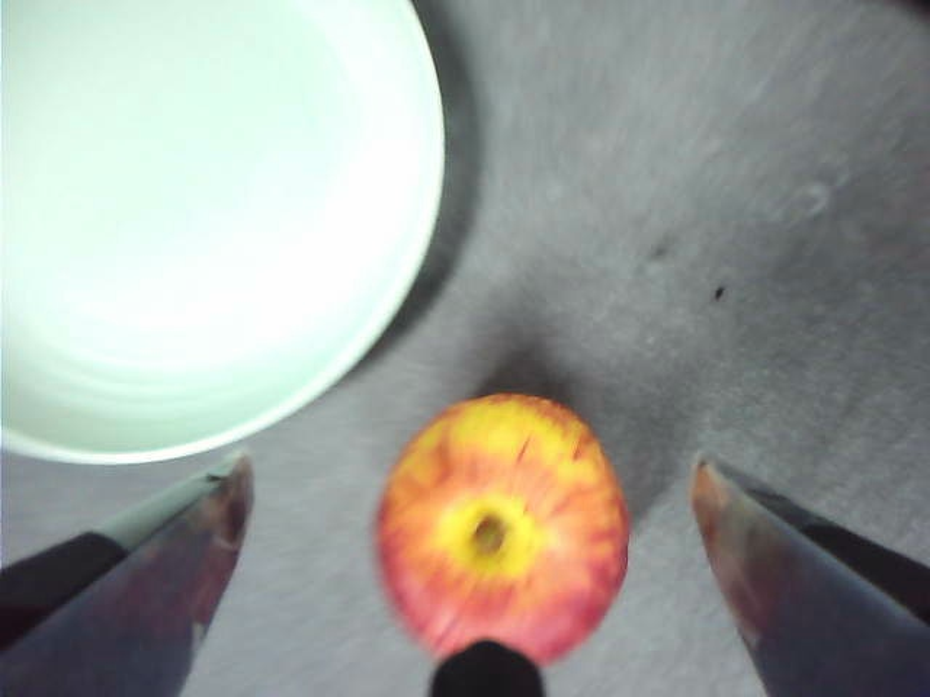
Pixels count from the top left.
### What distance along the pointing axis separates the jaws from the plate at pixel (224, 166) (cm)? Roughly is fine.
12 cm

### The plate: lateral and vertical shift needed to align the TCP (cm)? Roughly is fine.
left: 9 cm, up: 5 cm

